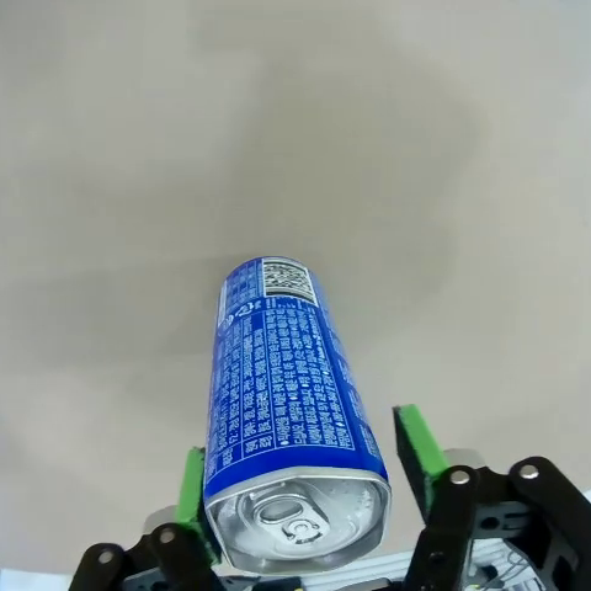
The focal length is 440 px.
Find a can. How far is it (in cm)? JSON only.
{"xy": [296, 474], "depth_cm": 9.7}
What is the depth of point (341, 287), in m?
0.230
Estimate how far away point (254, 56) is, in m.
0.170
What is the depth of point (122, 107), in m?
0.175
